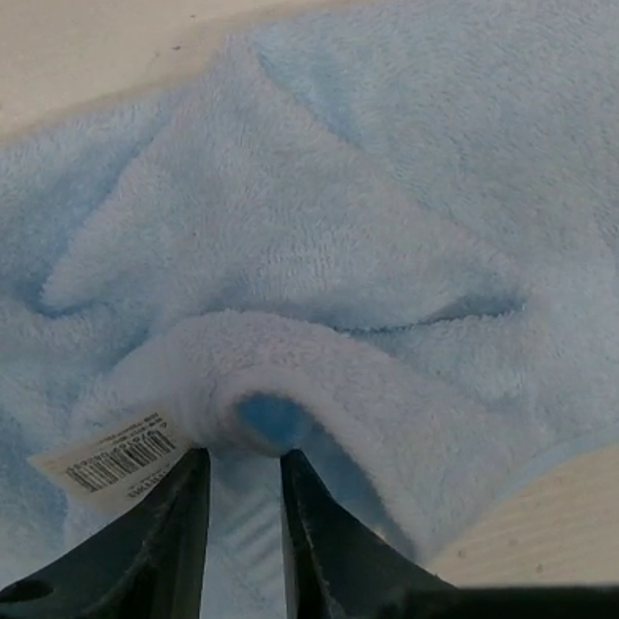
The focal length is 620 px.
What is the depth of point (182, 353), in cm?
15.3
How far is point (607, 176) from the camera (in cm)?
18.1
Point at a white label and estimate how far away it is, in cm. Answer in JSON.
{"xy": [110, 469], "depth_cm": 16.4}
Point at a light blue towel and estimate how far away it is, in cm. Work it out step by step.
Pixel: (445, 239)
Edge pixels: (206, 73), (432, 554)
Span in the image = √((432 - 206)² + (554 - 73)²) = 531 px
Real span ≈ 14.3 cm
Depth = focal length × real span / span in the image = 620 × 14.3 / 531 = 16.7 cm
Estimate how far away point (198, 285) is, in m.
0.159
